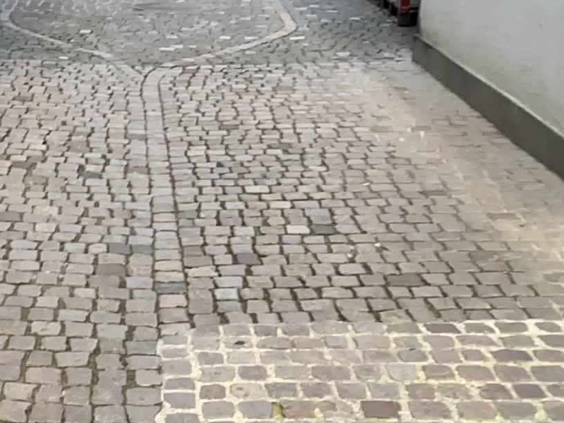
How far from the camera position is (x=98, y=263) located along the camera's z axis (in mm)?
3731

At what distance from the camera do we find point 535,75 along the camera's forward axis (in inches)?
201

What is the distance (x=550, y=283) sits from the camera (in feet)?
12.2

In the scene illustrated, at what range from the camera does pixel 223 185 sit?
15.2ft

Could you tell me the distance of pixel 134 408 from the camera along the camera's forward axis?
2.81 m

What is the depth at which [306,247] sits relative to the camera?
397 cm

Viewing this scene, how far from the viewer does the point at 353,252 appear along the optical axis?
3935mm

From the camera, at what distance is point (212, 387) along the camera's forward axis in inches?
116

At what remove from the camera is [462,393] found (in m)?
2.98
